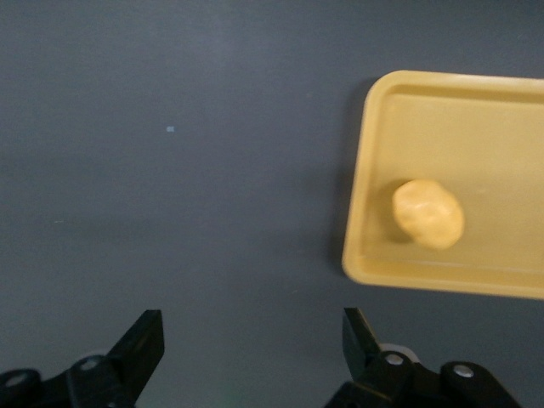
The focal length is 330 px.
Seen from the camera, the point at (30, 320) lies at a depth of 20.7 in.
Seen from the camera, the point at (482, 109) lies at a depth of 15.0 in.
Seen from the camera, the point at (107, 132) lies at a depth of 16.5 in.
Seen from the camera, the point at (413, 162) lies at a depth of 16.0 in.
Seen from the camera, the point at (432, 126) lies at a depth of 15.4 in.
